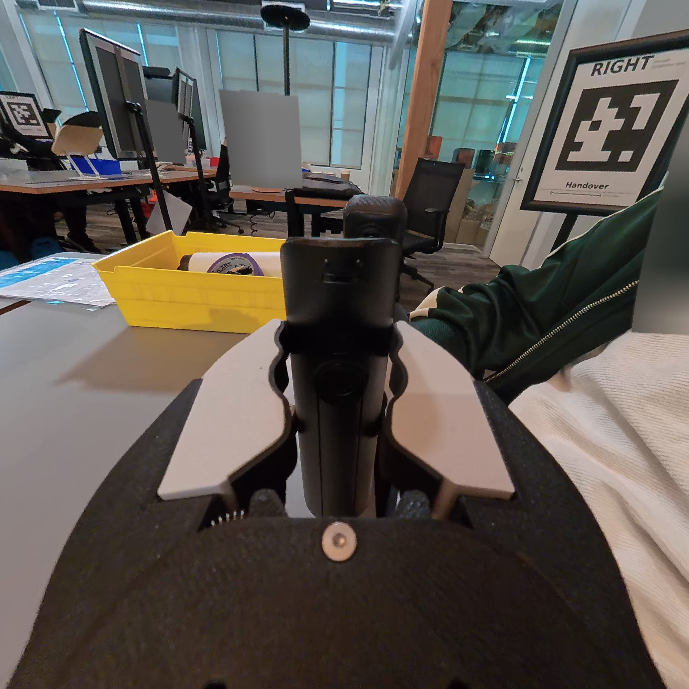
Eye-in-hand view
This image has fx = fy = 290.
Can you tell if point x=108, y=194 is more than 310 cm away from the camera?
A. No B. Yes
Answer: A. No
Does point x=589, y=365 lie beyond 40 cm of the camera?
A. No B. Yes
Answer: A. No
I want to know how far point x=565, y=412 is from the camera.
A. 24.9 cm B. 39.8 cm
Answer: A. 24.9 cm
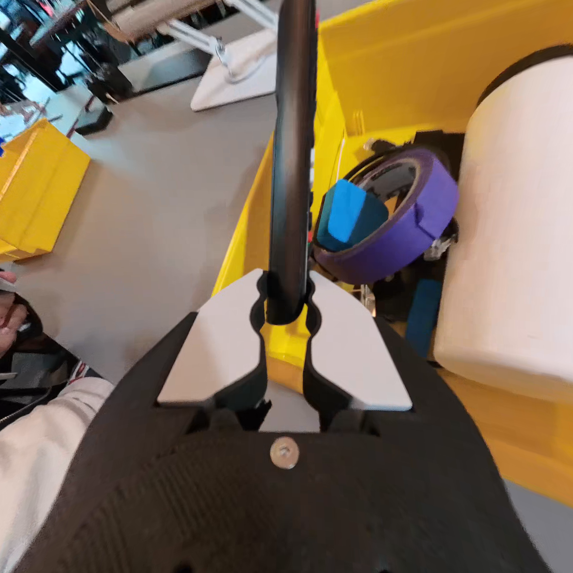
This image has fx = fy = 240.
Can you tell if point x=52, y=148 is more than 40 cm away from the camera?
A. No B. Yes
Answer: B. Yes
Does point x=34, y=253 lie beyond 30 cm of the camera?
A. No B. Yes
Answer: B. Yes
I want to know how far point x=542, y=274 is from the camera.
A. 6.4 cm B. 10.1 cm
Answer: B. 10.1 cm
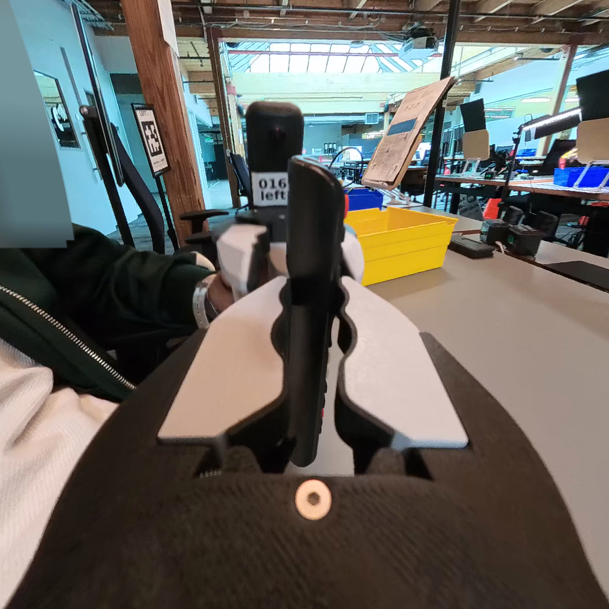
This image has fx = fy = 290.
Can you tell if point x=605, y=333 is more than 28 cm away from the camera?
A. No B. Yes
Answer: B. Yes
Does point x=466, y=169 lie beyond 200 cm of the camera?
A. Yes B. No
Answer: A. Yes
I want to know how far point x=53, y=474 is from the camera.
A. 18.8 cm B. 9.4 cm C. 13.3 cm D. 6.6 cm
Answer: A. 18.8 cm
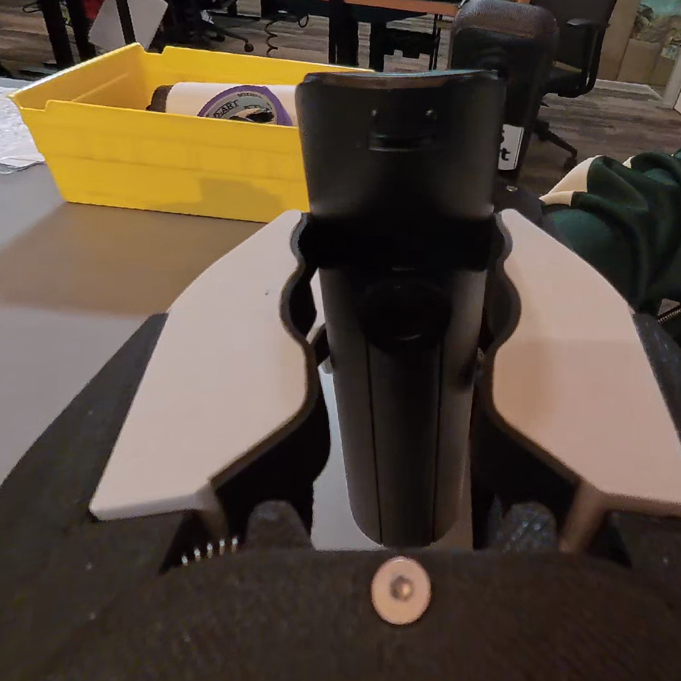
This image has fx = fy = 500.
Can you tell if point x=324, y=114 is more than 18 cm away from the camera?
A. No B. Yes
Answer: A. No
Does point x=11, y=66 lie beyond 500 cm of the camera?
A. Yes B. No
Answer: B. No
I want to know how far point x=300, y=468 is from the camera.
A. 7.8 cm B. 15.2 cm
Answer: A. 7.8 cm
